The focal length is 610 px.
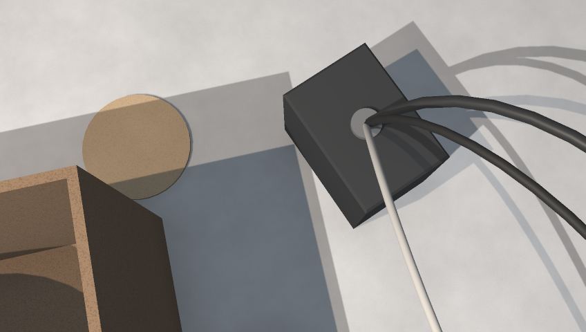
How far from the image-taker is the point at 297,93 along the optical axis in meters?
0.465

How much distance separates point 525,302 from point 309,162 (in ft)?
0.727

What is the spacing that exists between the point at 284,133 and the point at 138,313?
0.229 metres

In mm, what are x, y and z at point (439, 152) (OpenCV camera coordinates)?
(108, -10, 455)

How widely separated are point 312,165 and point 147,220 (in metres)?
0.150

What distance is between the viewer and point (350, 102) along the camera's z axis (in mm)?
464

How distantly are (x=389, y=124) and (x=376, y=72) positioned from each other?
41mm

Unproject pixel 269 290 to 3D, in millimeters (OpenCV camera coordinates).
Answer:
(-20, 108, 533)

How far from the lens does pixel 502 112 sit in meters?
0.384

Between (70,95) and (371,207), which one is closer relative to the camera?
(371,207)

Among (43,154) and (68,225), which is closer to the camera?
(68,225)

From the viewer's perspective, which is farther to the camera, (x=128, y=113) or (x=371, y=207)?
(x=128, y=113)

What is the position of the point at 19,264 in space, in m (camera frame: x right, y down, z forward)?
(-0.238, 0.086, 0.535)

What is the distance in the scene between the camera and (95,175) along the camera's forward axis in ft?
1.807

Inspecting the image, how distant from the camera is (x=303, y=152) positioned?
544mm

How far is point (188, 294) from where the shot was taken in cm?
53.2

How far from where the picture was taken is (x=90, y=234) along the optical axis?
0.330 meters

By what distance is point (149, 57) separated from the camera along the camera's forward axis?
579 mm

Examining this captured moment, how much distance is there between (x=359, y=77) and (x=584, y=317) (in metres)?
0.287

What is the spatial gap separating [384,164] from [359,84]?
65 mm

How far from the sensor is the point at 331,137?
45.8 cm
